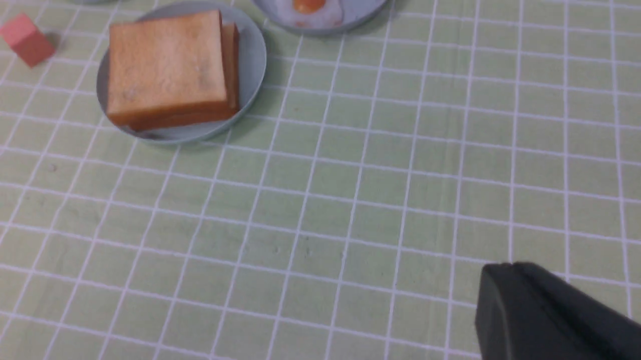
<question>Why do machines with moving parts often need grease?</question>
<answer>Grease reduces friction and wear between the moving parts.</answer>
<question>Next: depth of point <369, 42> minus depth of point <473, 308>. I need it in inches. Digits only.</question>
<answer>5.1</answer>
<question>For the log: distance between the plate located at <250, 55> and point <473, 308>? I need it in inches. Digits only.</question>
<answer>13.8</answer>
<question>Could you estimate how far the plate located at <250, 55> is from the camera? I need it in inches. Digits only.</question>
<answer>20.1</answer>
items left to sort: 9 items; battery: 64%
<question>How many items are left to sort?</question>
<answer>9 items</answer>
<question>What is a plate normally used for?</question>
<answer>serving food</answer>
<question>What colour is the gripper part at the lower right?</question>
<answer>Black</answer>
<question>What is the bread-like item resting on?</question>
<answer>Plate</answer>
